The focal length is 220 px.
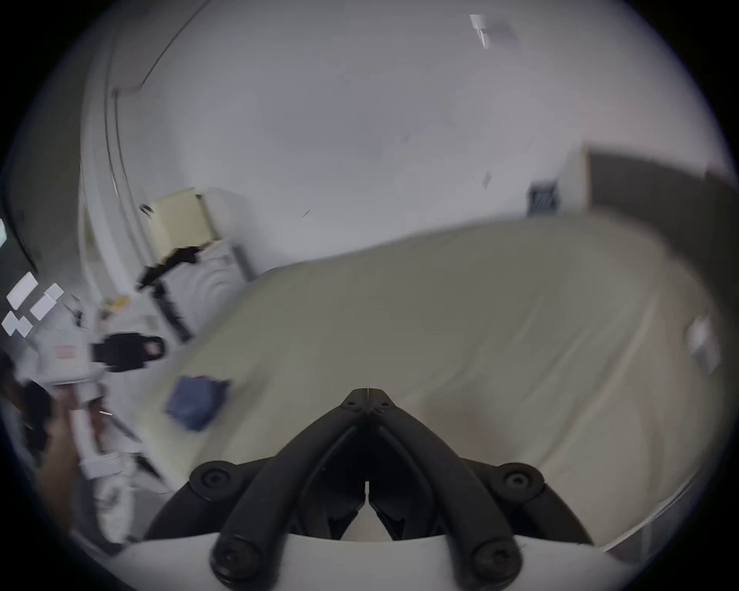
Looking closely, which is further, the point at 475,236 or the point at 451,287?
the point at 475,236

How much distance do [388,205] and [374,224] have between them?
128 millimetres

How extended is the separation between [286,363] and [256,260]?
120.2cm

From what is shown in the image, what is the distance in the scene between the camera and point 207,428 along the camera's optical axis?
346 millimetres

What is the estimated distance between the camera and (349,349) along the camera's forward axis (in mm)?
469

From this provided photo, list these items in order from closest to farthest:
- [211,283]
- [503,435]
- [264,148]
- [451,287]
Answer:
1. [503,435]
2. [451,287]
3. [264,148]
4. [211,283]

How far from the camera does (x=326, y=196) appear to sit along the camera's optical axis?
3.611 feet

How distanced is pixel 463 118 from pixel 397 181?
0.471 m

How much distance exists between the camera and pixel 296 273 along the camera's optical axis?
1.083 meters

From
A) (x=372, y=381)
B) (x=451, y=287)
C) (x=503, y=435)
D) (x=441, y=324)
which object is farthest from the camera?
(x=451, y=287)

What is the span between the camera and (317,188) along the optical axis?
108.7cm

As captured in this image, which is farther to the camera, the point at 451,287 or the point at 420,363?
the point at 451,287

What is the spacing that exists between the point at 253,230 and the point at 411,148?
1.113 metres

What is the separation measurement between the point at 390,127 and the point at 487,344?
3.358 feet

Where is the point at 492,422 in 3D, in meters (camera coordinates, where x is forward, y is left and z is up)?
(0.245, -0.173, -0.179)

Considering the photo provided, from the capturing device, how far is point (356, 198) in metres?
1.075

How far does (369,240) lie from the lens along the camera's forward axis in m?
1.183

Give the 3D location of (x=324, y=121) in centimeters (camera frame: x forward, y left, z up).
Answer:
(87.7, 23.2, 89.4)

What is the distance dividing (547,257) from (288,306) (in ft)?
2.894

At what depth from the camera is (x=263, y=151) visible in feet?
3.319

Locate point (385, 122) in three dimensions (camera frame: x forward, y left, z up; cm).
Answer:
(83.4, -7.3, 83.3)

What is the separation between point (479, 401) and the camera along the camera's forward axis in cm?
28.1

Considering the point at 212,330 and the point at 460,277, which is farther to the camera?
the point at 212,330
